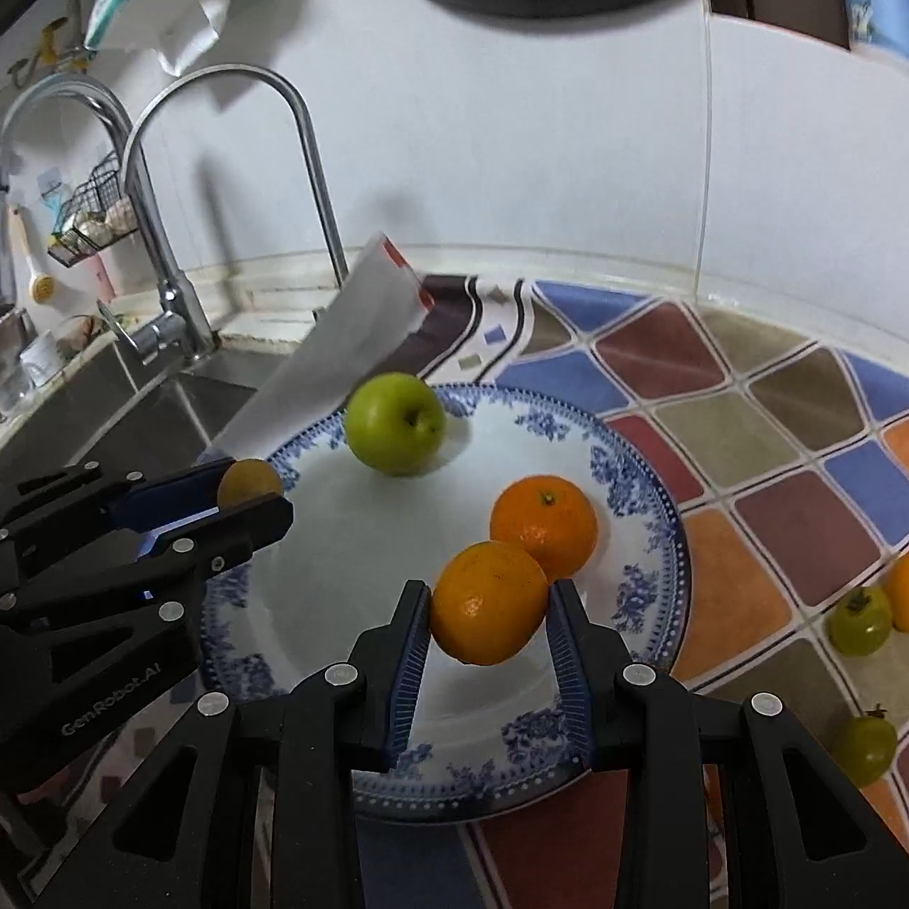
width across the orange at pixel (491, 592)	2.9 centimetres
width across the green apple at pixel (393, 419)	4.8 centimetres
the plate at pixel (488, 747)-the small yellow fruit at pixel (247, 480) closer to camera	the plate
